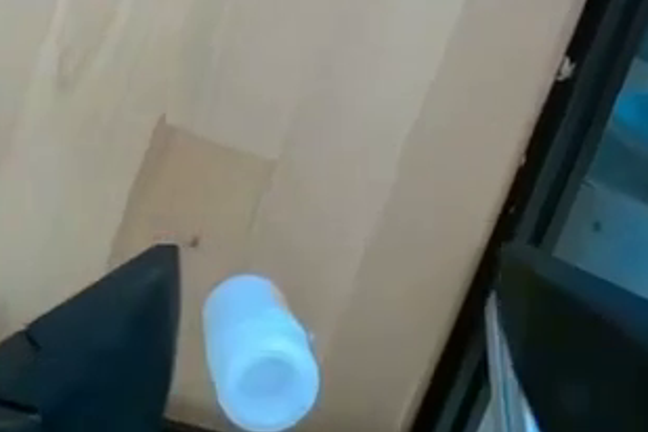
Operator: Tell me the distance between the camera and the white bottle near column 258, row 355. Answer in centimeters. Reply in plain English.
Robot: About 20.9 cm.
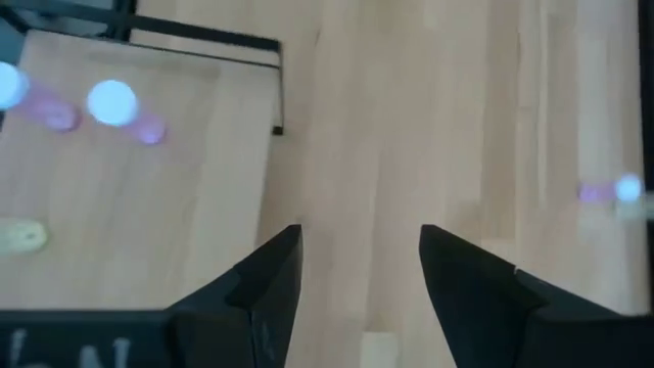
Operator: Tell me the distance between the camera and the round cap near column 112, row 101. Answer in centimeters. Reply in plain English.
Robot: About 19.4 cm.
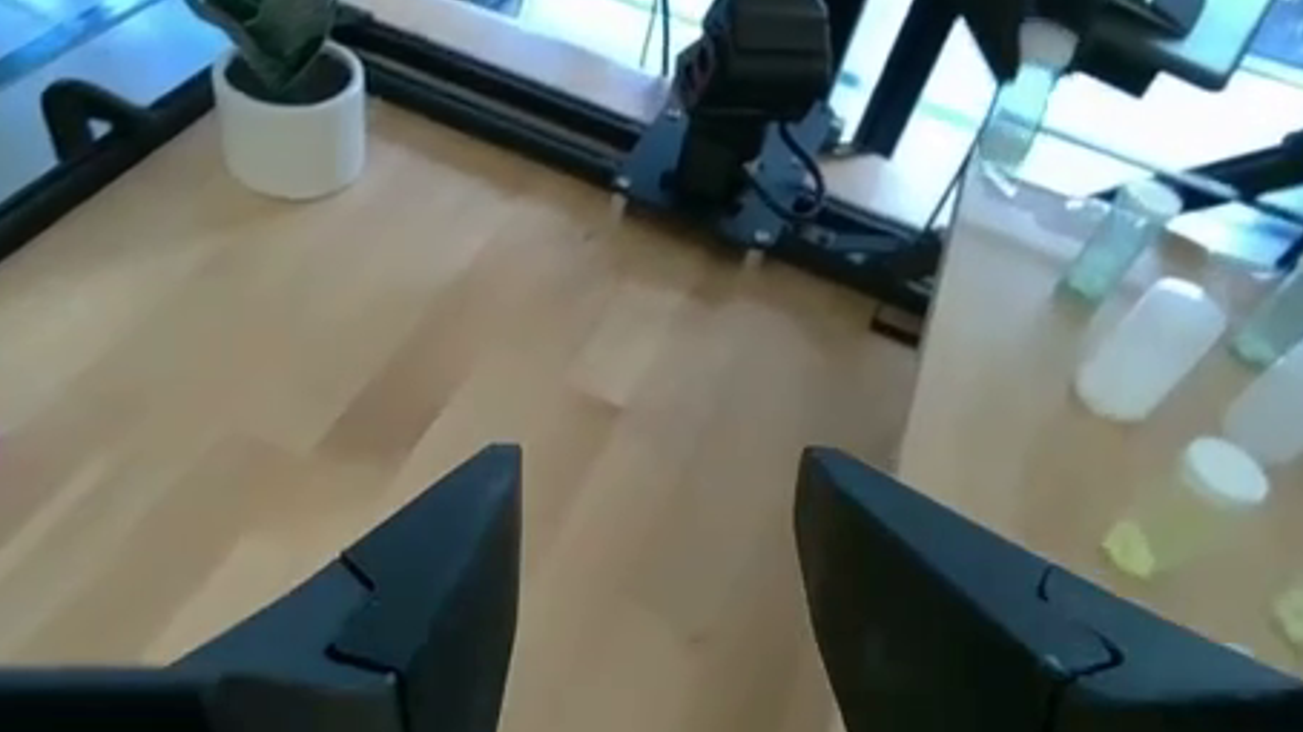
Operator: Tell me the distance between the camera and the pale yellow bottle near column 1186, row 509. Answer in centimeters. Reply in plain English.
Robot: About 32.6 cm.
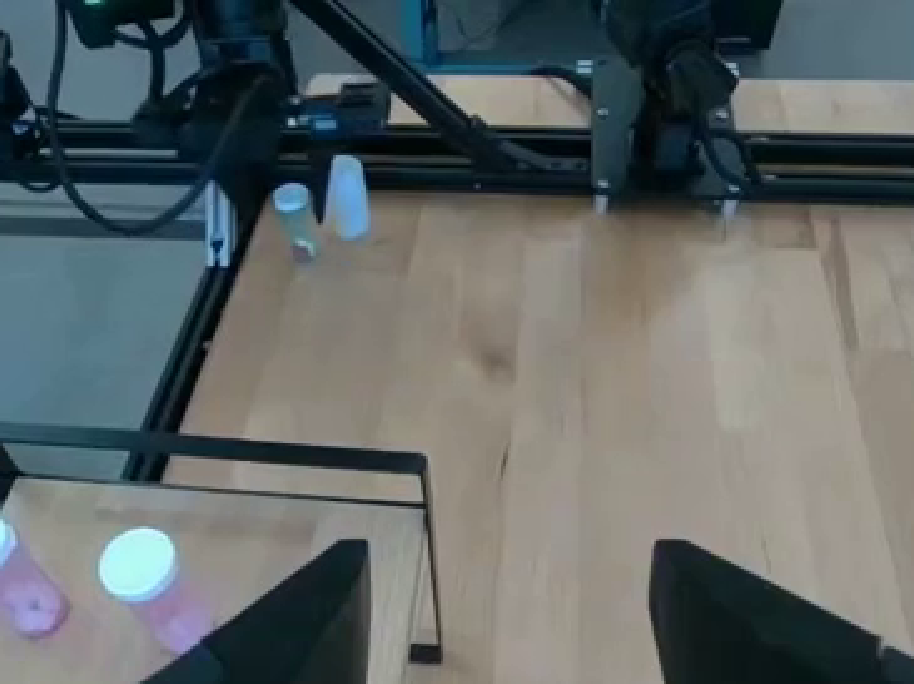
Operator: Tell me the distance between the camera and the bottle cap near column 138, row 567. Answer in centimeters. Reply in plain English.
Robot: About 28.3 cm.
